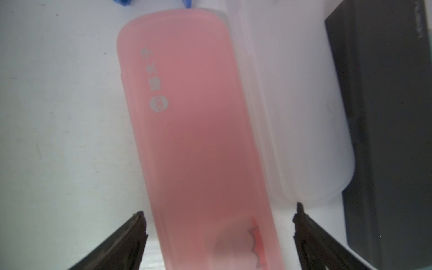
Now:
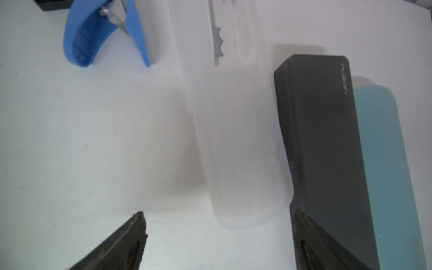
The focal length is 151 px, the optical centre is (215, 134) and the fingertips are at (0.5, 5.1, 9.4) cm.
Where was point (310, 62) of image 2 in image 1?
[376, 0]
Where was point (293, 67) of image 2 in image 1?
[356, 5]
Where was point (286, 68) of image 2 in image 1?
[345, 8]
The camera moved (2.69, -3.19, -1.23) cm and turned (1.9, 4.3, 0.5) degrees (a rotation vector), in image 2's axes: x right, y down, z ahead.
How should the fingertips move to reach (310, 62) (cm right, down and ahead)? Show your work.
In image 1: (376, 0)
Lens distortion: small
Without the rotation = (376, 0) rotated by (-1.9, -4.3, -0.5) degrees = (349, 16)
Shift in y = 16 - 62 = -46 px
Pixels from centre = 16 - 134 = -118 px
Depth = (focal length × move down - pixels from centre × move ahead) / shift = (151 × (-3.19) - (-118) × (-1.23)) / (-46) = (-481.69 - 145.14) / (-46) = -626.83 / (-46) = 13.6 cm
Right of the camera ≈ 8.5 cm
Down from the camera ≈ -6.0 cm
From the fingertips = (right, down, depth) - fingertips = (8.5, -6.0, 13.6) - (0.5, 5.1, 9.4) = (8.0, -11.1, 4.2) cm
Between the fingers? no
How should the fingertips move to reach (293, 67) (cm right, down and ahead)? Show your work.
In image 1: (356, 5)
Lens distortion: small
Without the rotation = (356, 5) rotated by (-1.9, -4.3, -0.5) degrees = (332, 20)
Shift in y = 20 - 67 = -47 px
Pixels from centre = 20 - 134 = -114 px
Depth = (focal length × move down - pixels from centre × move ahead) / shift = (151 × (-3.19) - (-114) × (-1.23)) / (-47) = (-481.69 - 140.22) / (-47) = -621.91 / (-47) = 13.2 cm
Right of the camera ≈ 6.8 cm
Down from the camera ≈ -5.5 cm
From the fingertips = (right, down, depth) - fingertips = (6.8, -5.5, 13.2) - (0.5, 5.1, 9.4) = (6.3, -10.6, 3.8) cm
Between the fingers? no
